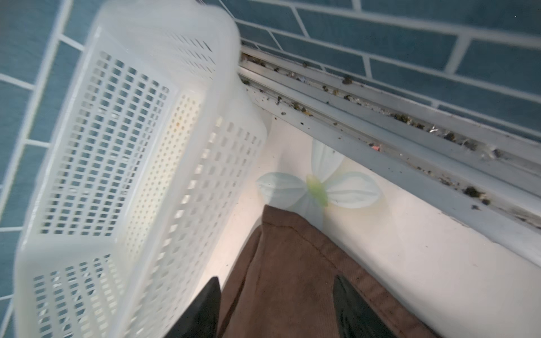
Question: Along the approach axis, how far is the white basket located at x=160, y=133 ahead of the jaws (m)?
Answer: ~0.242 meters

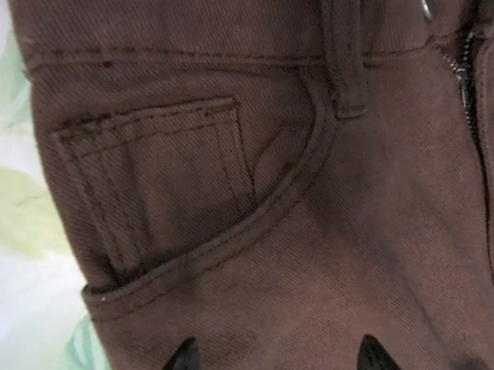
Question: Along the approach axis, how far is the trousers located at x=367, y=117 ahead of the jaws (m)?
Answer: ~0.063 meters

